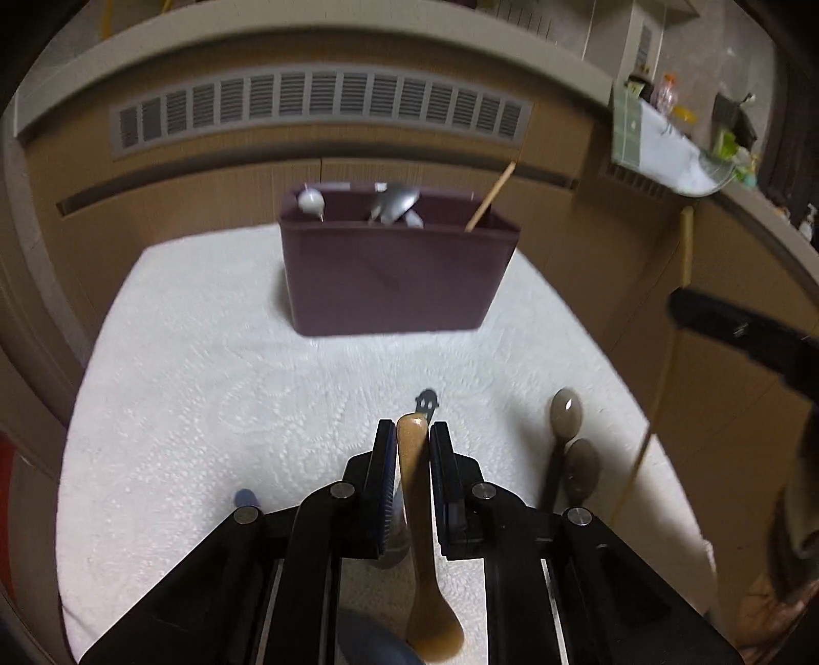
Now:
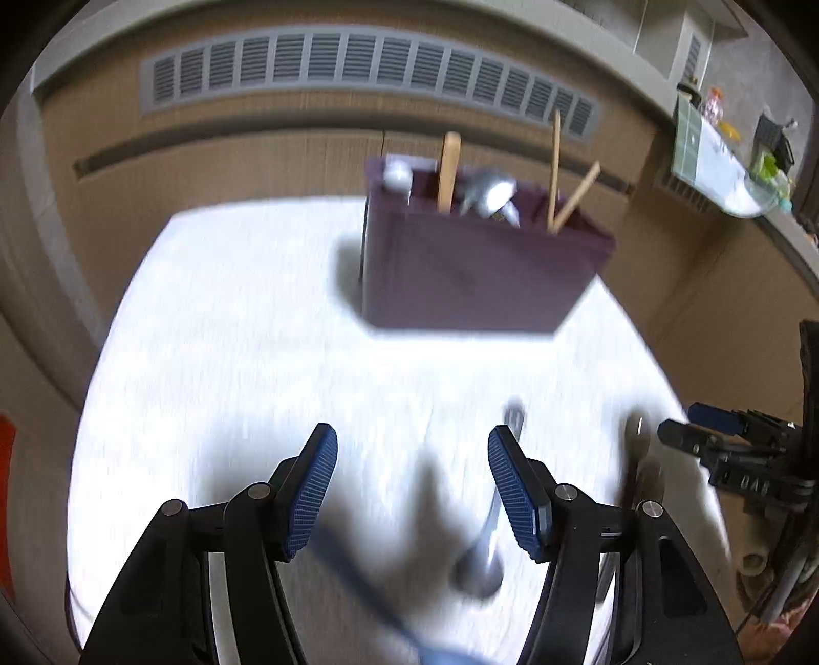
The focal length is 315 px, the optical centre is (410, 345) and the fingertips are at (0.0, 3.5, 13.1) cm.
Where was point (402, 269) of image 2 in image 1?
[320, 280]
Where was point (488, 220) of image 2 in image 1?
[392, 228]
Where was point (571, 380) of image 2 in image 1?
[493, 366]
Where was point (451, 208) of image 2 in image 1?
[360, 222]
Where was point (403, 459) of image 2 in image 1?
[320, 444]
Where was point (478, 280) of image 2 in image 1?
[393, 282]
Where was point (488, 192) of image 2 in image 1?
[391, 203]
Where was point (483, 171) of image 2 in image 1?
[390, 185]
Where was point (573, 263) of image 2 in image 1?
[481, 257]
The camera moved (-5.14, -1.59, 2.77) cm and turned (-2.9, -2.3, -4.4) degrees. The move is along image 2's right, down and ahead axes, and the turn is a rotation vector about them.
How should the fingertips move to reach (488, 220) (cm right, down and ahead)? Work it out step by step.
Same point in image 1: (392, 228)
Lens distortion: too large to triangulate
Depth by eye ≈ 16.3 cm
Right of the camera ≈ 4.3 cm
Down from the camera ≈ -7.0 cm
From the fingertips = (right, down, depth) − fingertips = (4.3, -7.0, 16.3) − (0.0, 3.5, 13.1) = (4.3, -10.5, 3.2) cm
Would the fingertips close on that exact spot? no
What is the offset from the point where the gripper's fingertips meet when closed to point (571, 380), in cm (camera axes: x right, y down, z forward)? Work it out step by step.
Same point in image 1: (493, 366)
Lens distortion: too large to triangulate
Depth by eye ≈ 23.7 cm
Right of the camera ≈ 13.4 cm
Down from the camera ≈ 2.9 cm
From the fingertips = (right, down, depth) − fingertips = (13.4, 2.9, 23.7) − (0.0, 3.5, 13.1) = (13.4, -0.6, 10.6) cm
Would the fingertips close on that exact spot? no
